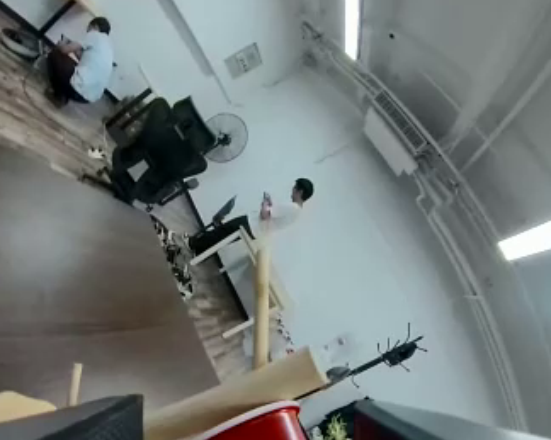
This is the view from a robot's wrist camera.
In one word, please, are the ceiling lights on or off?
On
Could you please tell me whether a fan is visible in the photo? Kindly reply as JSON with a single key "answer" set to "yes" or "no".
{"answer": "yes"}
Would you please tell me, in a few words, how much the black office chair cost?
Can't tell from the photo.
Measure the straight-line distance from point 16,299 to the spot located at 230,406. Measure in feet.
1.2 ft
